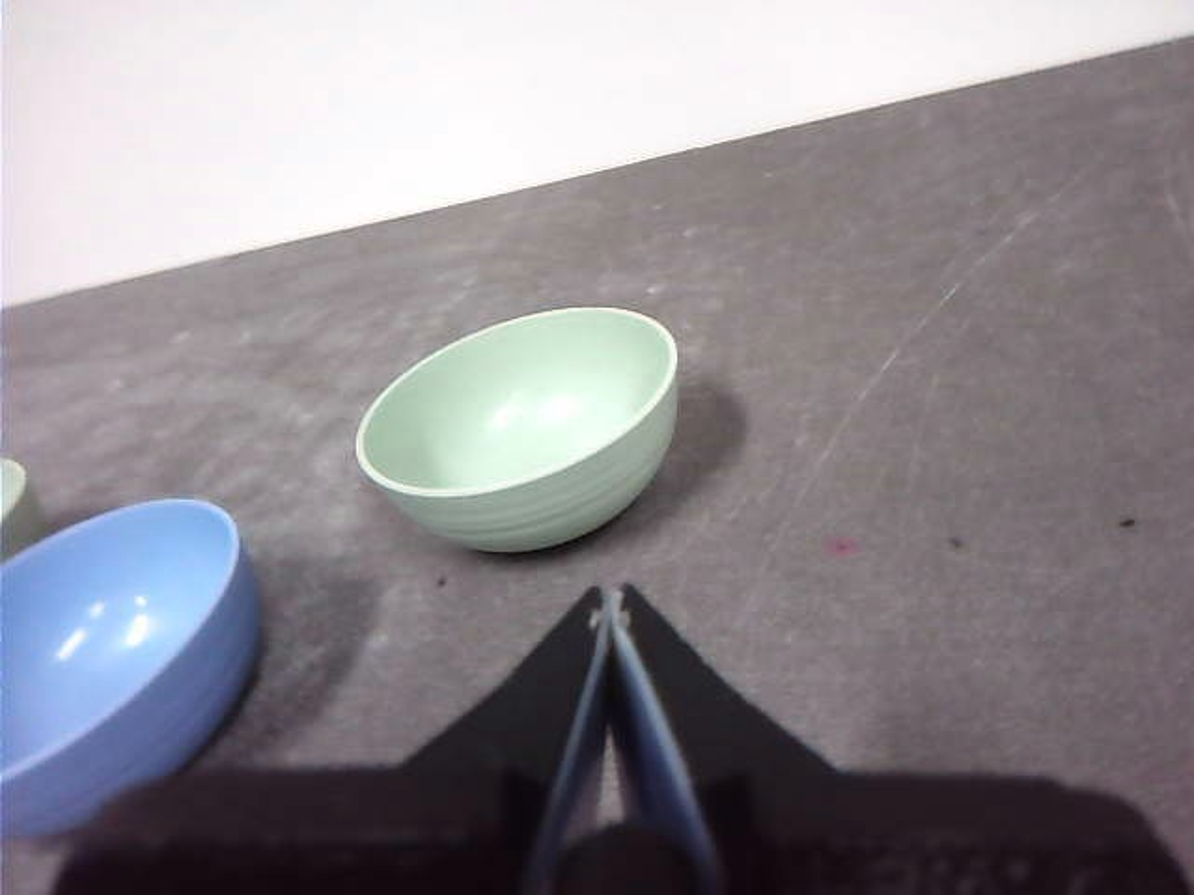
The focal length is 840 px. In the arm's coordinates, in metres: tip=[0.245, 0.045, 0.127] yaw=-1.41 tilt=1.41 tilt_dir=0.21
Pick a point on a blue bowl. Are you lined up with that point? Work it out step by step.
Blue bowl: pixel (103, 644)
Spot straight below the gripper: below the picture
Error right in the picture ≈ -0.247 m
Error up in the picture ≈ 0.161 m
Picture right, in the arm's axes = (cos(yaw), sin(yaw)) = (cos(-1.41), sin(-1.41)) = (0.160, -0.987)
Picture up, in the arm's axes = (-sin(yaw), cos(yaw)) = (0.987, 0.160)
Move = error right × picture right + error up × picture up = -0.247 × (0.160, -0.987) + 0.161 × (0.987, 0.160) = (0.119, 0.270) m
Target = tip + move = (0.245, 0.045) + (0.119, 0.270) = (0.364, 0.315) m
Length of the move = √(0.119² + 0.270²) = 0.295 m
Lined up (within 0.02 m)? 0.295 ≥ 0.02, so no
